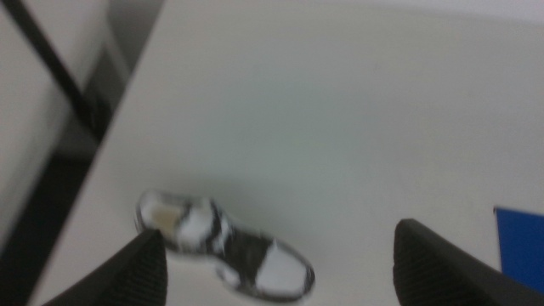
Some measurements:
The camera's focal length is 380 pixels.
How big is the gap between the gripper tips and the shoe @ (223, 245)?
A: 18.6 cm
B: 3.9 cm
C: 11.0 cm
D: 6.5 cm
A: 18.6 cm

